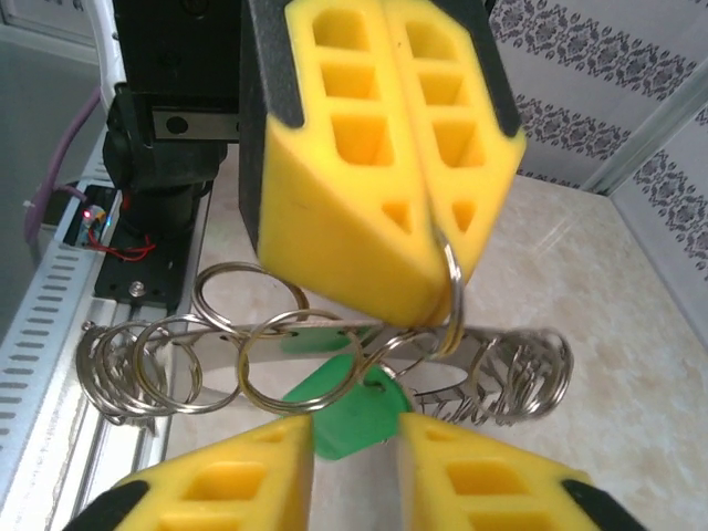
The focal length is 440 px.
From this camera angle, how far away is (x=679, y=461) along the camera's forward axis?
0.480m

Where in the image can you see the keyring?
[352,416]

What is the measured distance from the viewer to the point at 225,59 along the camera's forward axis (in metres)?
0.110

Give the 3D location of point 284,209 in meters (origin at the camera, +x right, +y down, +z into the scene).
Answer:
(-0.012, -0.010, 0.075)

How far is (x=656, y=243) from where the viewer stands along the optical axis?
754 millimetres

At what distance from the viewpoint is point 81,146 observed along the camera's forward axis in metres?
0.472

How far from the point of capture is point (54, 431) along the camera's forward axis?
0.305m

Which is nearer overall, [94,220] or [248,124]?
[248,124]

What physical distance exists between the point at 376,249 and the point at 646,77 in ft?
2.796

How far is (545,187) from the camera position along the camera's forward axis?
76.4cm

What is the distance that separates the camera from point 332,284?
81 millimetres

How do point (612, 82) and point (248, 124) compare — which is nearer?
point (248, 124)

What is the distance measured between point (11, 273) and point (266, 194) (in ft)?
1.303

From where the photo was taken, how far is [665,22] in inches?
25.06

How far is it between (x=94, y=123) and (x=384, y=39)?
0.534 m

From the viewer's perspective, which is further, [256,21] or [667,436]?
[667,436]

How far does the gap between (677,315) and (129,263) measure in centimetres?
74.7

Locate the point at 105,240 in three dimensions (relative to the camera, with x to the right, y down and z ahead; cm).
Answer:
(-23.5, -2.8, 40.9)
